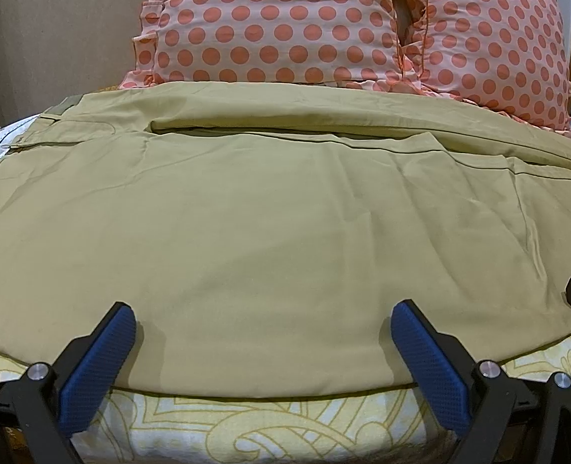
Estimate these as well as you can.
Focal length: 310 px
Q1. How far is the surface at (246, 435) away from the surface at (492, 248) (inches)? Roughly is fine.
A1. 6 inches

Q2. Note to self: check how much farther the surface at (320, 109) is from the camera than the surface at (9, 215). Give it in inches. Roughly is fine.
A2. 4 inches

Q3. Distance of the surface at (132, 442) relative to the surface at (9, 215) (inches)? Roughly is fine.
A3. 7 inches

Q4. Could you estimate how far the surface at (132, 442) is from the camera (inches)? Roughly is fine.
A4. 3 inches

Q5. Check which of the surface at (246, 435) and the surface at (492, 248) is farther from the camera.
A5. The surface at (492, 248)

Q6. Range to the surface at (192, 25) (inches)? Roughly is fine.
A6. 15 inches

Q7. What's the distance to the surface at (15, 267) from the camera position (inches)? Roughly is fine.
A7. 5 inches

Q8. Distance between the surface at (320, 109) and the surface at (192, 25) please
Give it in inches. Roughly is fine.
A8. 12 inches

